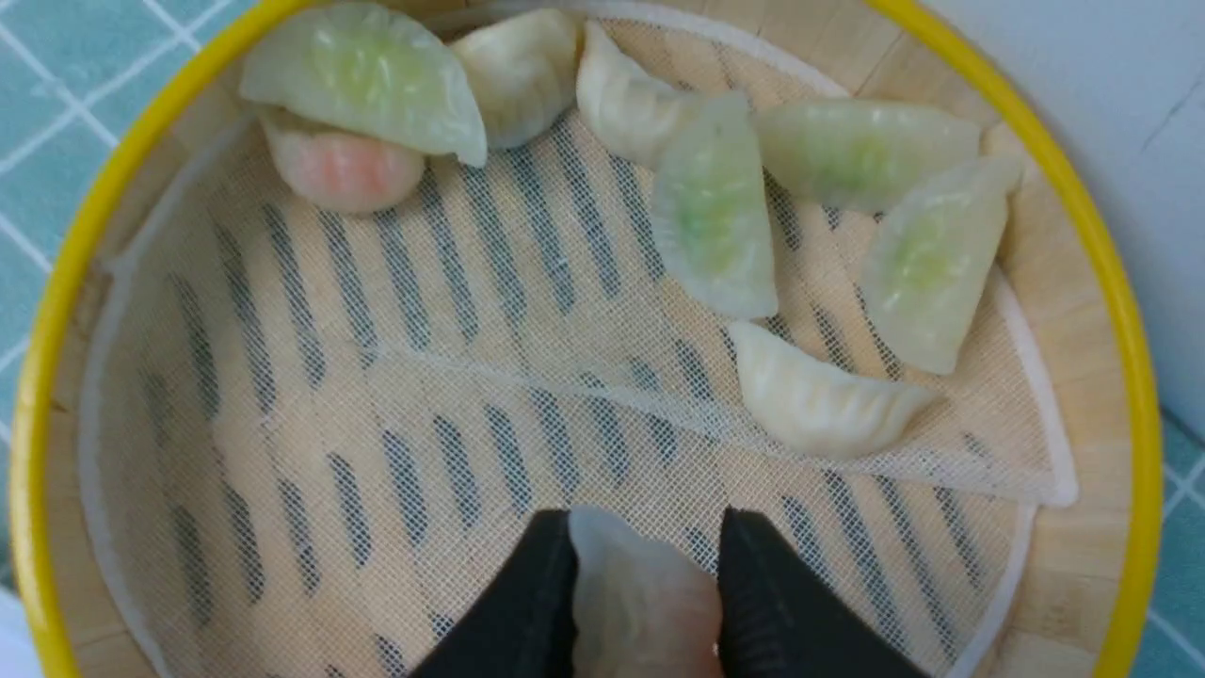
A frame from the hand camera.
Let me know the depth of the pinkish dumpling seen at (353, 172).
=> 0.224 metres
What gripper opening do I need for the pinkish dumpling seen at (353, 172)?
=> 0.022 metres
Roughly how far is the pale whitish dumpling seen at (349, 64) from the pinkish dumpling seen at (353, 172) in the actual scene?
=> 0.027 metres
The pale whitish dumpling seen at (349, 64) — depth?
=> 0.212 metres
